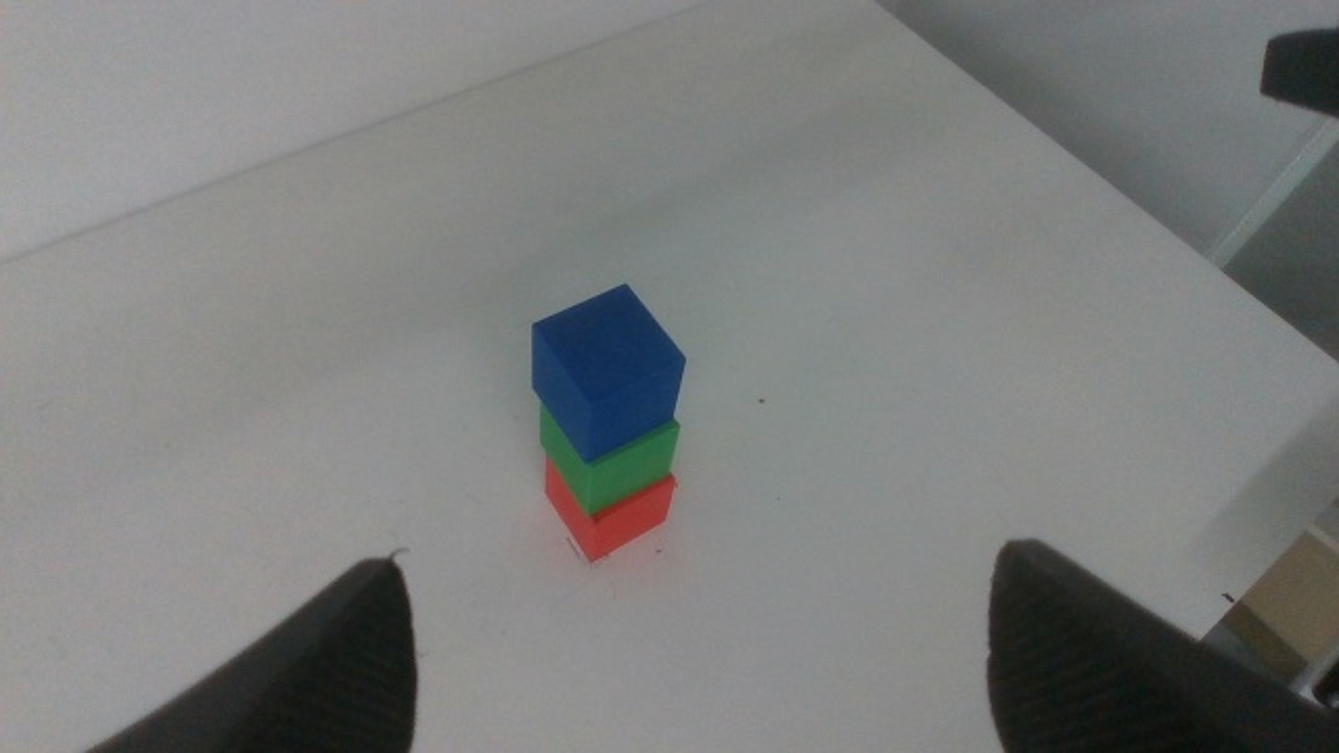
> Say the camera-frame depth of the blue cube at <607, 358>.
41.5 centimeters
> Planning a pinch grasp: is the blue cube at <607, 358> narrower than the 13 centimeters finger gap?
yes
